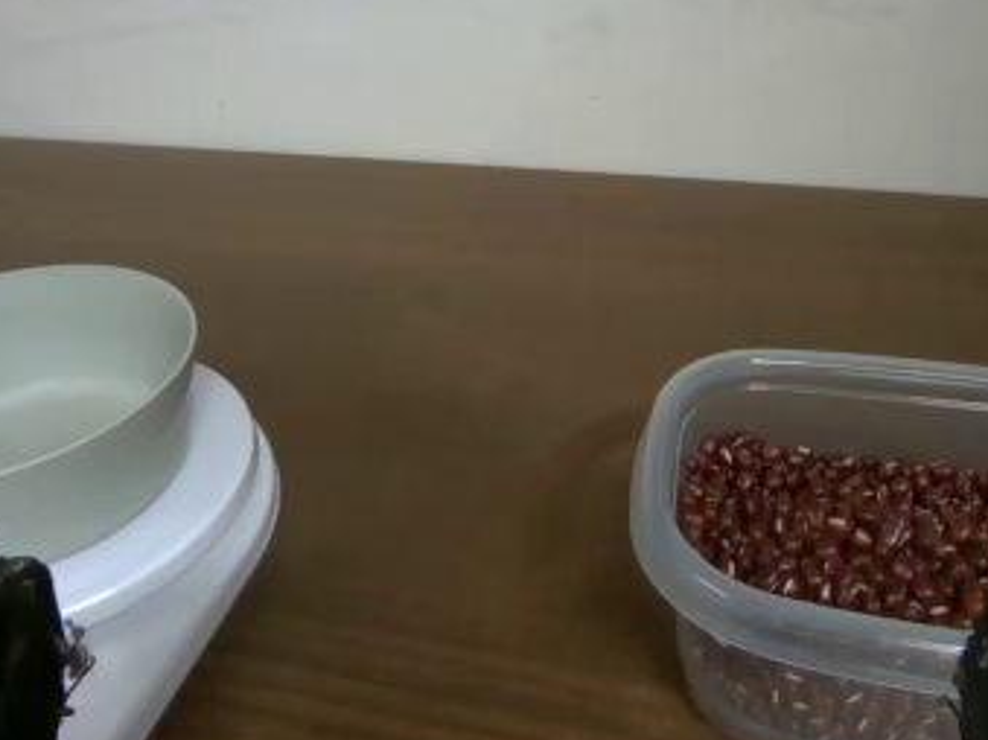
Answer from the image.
Based on the image, should the gripper go right or left to line up with the scale at [150, 587]?
Answer:
left
If we drive the gripper forward 3 in, do the fingertips stop short of the point where they'd be even with the scale at [150, 587]? Yes or no?
Answer:
yes
